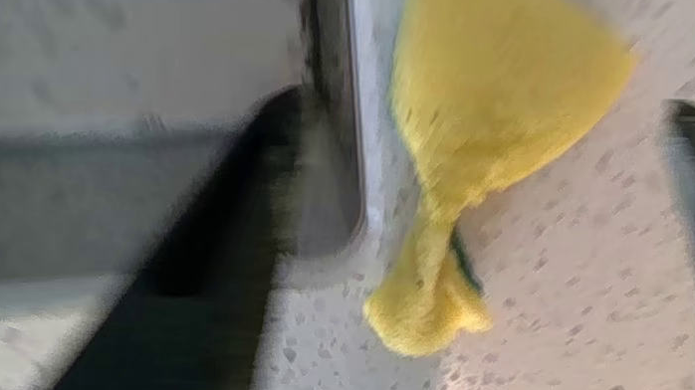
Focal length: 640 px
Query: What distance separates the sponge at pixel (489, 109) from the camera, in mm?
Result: Around 151mm.
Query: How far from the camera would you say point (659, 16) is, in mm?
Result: Roughly 170mm from the viewpoint.
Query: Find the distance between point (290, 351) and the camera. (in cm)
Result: I'd estimate 18.5cm.
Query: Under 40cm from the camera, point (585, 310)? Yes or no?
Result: yes
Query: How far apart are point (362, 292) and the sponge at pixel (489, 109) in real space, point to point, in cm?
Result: Looks like 6.2cm.
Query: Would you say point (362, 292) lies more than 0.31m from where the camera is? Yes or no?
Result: no
